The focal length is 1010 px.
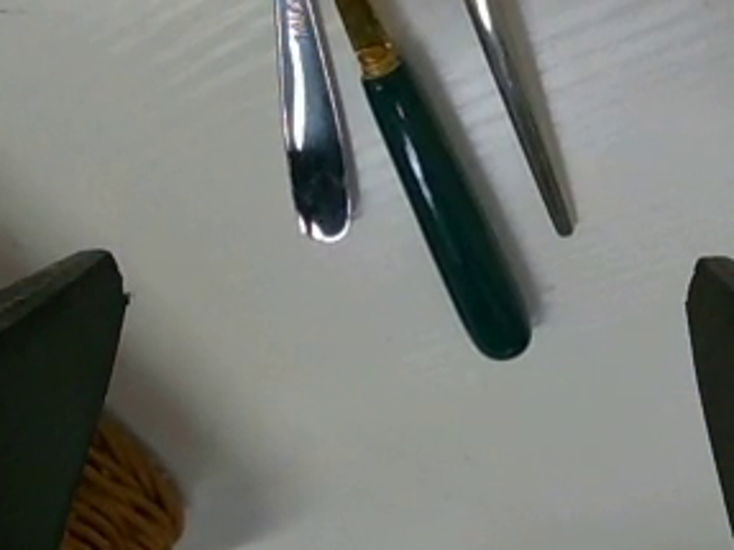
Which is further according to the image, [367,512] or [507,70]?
[367,512]

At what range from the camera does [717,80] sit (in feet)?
0.643

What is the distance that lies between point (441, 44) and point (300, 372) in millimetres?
113

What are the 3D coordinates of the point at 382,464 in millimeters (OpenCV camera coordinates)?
(5, 54, 303)

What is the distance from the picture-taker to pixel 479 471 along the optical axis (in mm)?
296

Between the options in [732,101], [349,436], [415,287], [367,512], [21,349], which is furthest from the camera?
[367,512]

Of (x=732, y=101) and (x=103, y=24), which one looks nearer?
(x=732, y=101)

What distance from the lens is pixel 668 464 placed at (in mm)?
277

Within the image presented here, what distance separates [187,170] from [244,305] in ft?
0.144

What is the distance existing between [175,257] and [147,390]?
5.6 cm

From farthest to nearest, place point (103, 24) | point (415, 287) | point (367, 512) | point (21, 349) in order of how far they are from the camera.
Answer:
point (367, 512) → point (415, 287) → point (103, 24) → point (21, 349)

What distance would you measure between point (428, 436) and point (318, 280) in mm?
62

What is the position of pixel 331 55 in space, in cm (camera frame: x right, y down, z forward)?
(-0.8, -4.7, 21.3)

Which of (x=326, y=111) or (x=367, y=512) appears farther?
(x=367, y=512)

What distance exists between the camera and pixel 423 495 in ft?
1.014

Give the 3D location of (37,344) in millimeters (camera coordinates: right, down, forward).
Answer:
(-40, 8, 126)

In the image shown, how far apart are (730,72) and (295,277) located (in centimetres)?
11.9

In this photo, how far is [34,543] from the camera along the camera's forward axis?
0.128 meters

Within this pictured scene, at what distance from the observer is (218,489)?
32.9 cm

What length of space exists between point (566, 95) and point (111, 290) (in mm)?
103

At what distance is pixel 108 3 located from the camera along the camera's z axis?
0.216 m

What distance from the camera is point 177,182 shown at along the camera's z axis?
0.246m

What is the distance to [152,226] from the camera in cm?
25.8
